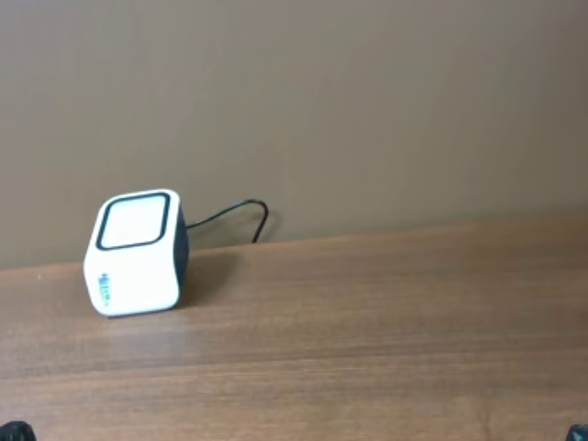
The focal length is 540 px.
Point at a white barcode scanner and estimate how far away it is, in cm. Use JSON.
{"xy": [140, 245], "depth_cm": 52.3}
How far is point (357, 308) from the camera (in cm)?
48.6
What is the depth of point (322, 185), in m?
0.625
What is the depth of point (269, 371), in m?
0.421
